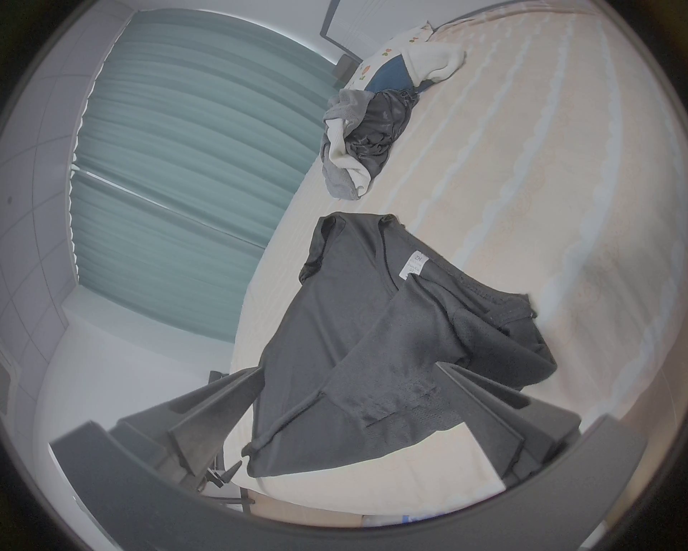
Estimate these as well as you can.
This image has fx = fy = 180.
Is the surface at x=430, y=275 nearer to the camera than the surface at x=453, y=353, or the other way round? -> surface at x=453, y=353
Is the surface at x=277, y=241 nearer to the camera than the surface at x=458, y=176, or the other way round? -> surface at x=458, y=176
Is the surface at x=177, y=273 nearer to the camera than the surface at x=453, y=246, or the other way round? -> surface at x=453, y=246
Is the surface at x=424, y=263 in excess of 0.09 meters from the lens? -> Yes.
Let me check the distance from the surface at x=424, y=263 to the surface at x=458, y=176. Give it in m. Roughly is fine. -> 0.11
